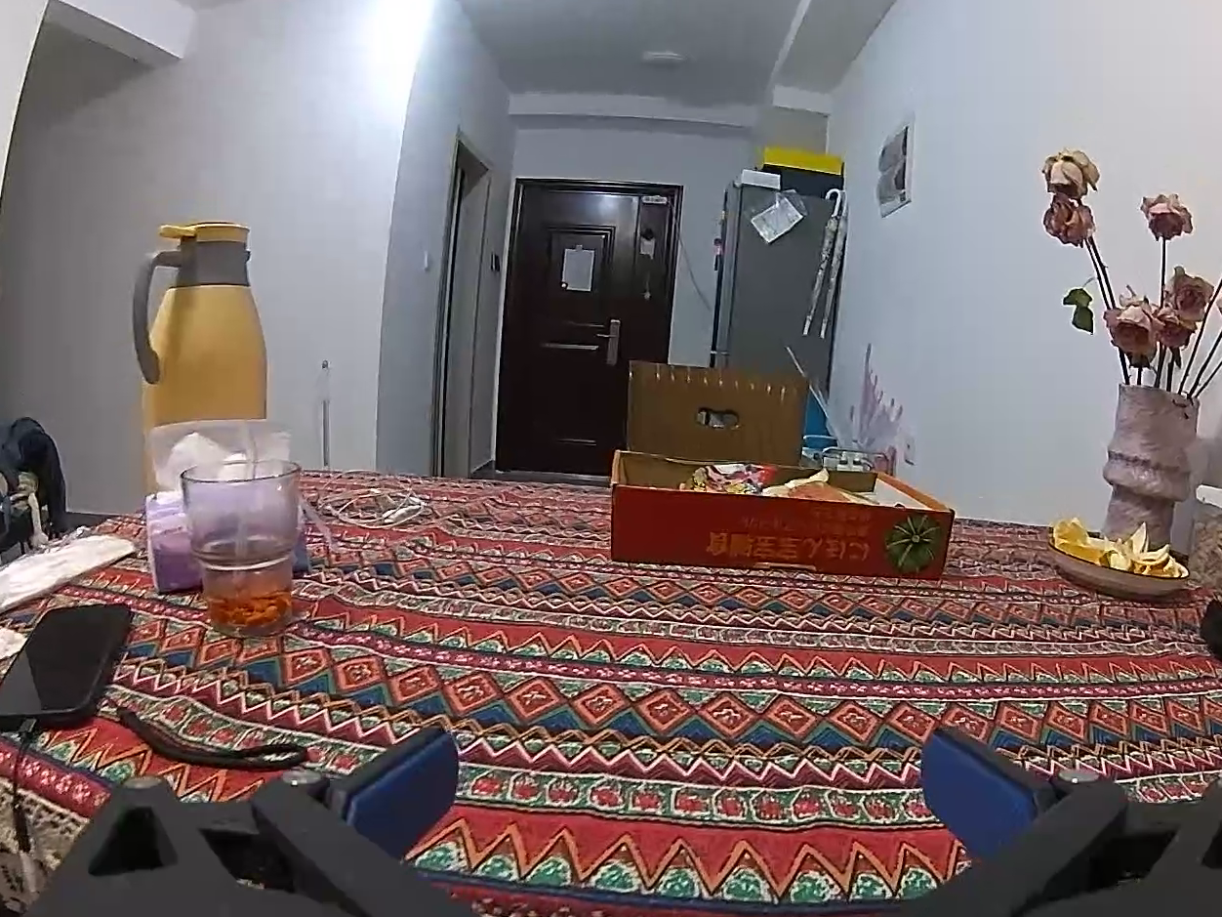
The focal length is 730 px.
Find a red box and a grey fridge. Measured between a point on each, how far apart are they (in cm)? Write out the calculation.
Red box: at (661, 523), depth ≈ 65.2 cm
Grey fridge: at (764, 280), depth ≈ 323.0 cm
Gap across the image ≈ 130.0 cm
Depth gap = 323.0 - 65.2 = 257.8 cm
Total distance = sqrt(gap across the image^2 + depth gap^2) = sqrt(130.0^2 + 257.8^2) = 288.7 cm
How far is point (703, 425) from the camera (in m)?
1.553
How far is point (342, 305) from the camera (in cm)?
269.9
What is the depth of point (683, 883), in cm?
25.5
